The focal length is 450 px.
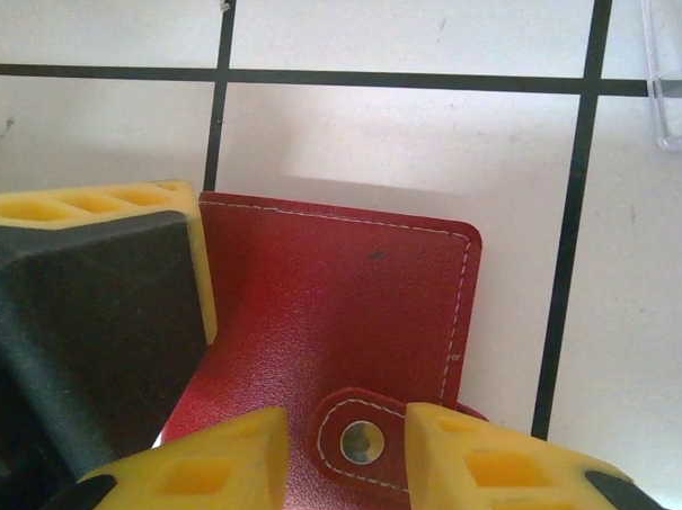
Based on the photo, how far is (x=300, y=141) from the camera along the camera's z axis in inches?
4.99

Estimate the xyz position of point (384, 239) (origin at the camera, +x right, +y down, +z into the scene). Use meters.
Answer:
(0.010, -0.004, 0.106)

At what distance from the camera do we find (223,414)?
0.111 m

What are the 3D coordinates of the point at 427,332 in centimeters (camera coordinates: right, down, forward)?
(2.0, 1.8, 10.2)

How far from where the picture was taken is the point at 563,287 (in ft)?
0.361

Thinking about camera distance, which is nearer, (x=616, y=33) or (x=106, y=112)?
(x=616, y=33)

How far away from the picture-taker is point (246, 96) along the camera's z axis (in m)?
0.131

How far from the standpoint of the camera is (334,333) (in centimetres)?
10.5

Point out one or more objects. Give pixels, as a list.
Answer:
- clear rack [673,75]

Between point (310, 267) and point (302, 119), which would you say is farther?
point (302, 119)

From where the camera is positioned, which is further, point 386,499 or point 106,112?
point 106,112

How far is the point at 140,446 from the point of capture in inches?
3.33

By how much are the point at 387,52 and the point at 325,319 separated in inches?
2.89

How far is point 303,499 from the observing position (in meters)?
0.107

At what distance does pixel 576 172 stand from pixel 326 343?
0.242 feet

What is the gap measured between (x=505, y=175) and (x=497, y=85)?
0.023 m

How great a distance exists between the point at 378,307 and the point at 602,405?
60 millimetres

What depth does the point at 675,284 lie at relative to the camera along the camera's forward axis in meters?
0.104
